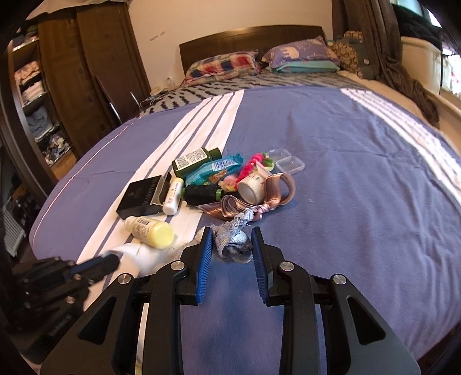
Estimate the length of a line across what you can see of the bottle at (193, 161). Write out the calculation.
Physical size ≈ 8.0 cm
Edges: (174, 172), (217, 148)
Apparent size = √((217 - 174)² + (172 - 148)²) = 49 px
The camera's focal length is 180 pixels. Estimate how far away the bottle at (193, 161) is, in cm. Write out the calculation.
Distance = focal length · physical size / apparent size = 180 · 8.0 / 49 = 29.4 cm
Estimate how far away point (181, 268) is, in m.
0.076
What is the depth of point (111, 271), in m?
0.123
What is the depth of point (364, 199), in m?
0.168
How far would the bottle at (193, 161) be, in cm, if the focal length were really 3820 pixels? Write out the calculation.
Distance = focal length · physical size / apparent size = 3820 · 8.0 / 49 = 623.7 cm
